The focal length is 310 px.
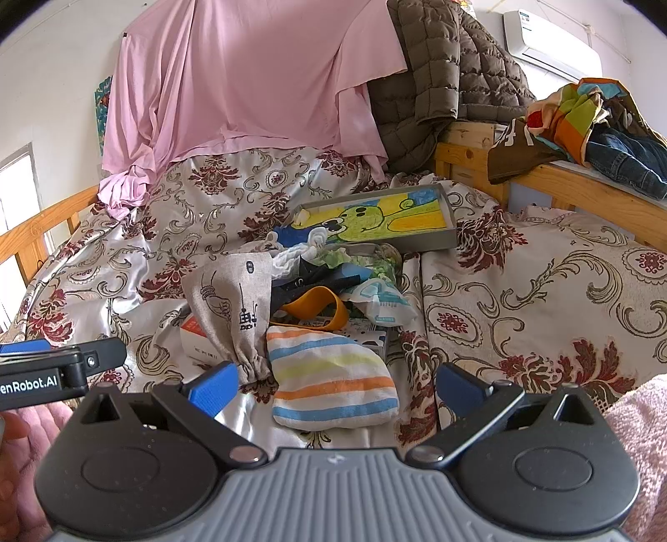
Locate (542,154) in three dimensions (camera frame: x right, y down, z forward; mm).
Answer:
(391, -257, 453)

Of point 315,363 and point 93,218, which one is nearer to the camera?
point 315,363

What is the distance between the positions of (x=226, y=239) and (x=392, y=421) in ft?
1.824

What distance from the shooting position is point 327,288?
34.4 cm

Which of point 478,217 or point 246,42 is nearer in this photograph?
point 478,217

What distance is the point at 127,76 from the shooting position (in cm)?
83.1

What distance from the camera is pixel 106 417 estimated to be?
66 millimetres

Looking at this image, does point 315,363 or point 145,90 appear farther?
point 145,90

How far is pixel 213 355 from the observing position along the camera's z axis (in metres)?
0.337

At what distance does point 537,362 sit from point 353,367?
0.204 metres

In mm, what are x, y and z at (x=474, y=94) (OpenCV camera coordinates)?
(412, -588, 730)

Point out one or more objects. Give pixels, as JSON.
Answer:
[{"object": "orange band", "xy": [317, 311]}]

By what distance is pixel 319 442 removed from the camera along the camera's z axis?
10.20 inches

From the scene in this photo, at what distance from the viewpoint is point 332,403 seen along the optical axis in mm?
268

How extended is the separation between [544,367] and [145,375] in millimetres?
463

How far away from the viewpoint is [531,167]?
479 millimetres

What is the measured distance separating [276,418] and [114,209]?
0.815 meters

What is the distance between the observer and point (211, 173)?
31.62 inches
